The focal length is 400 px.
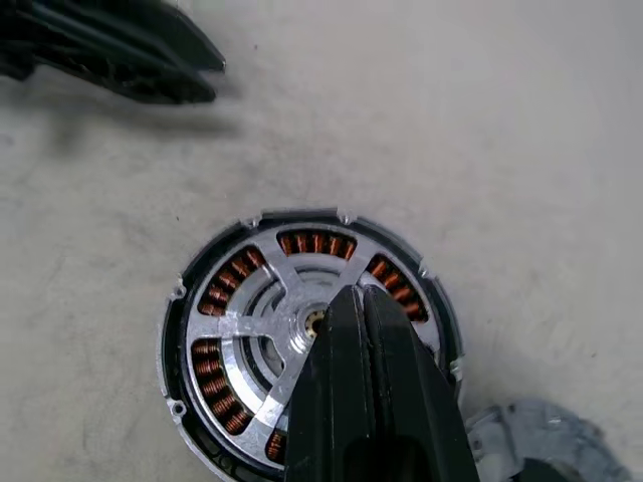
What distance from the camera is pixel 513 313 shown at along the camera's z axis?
6.17 inches

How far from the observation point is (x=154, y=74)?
0.168 meters

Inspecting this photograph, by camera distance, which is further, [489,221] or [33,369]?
[489,221]

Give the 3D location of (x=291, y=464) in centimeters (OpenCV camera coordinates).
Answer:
(-0.4, 3.5, 6.0)

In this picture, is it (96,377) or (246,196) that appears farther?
(246,196)

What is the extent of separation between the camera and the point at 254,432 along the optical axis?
3.84 inches

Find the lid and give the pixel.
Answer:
(522,431)

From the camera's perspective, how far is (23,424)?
0.369 ft

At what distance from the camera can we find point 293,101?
20.7cm

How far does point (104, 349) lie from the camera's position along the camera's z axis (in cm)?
12.7

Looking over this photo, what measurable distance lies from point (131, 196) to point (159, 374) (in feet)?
0.279

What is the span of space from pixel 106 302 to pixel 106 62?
0.099m

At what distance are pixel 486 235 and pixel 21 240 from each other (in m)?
0.187

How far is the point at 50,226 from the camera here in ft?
0.481

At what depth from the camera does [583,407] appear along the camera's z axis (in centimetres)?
14.0

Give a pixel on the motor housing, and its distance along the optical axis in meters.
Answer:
(285, 323), 0.110 meters

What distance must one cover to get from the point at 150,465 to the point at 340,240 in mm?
86

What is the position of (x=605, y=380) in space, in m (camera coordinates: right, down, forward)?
(0.109, 0.053, 0.147)
